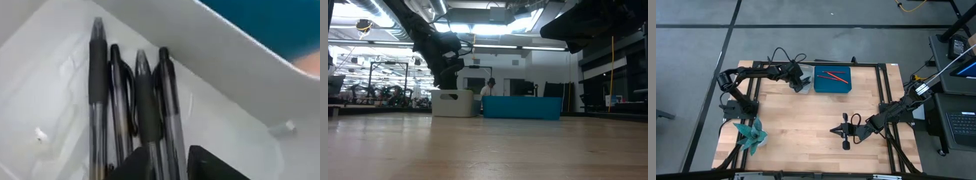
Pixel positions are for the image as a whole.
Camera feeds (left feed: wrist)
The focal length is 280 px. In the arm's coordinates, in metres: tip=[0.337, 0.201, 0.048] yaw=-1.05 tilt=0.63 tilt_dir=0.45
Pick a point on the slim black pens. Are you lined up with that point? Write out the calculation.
Slim black pens: at (120, 106)
Where the gripper would land if it went straight down: (156, 167)
Error right in the image ≈ -0.019 m
Error up in the image ≈ 0.033 m
Image right, in the arm's axes = (cos(yaw), sin(yaw)) = (cos(-1.05), sin(-1.05)) = (0.498, -0.867)
Image up, in the arm's axes = (-sin(yaw), cos(yaw)) = (0.867, 0.498)
Move = error right × image right + error up × image up = -0.019 × (0.498, -0.867) + 0.033 × (0.867, 0.498) = (0.019, 0.033) m
Goal = tip + move = (0.337, 0.201) + (0.019, 0.033) = (0.356, 0.234) m
Distance to move = √(0.019² + 0.033²) = 0.038 m
Lined up (within 0.02 m)? 0.038 ≥ 0.02, so no
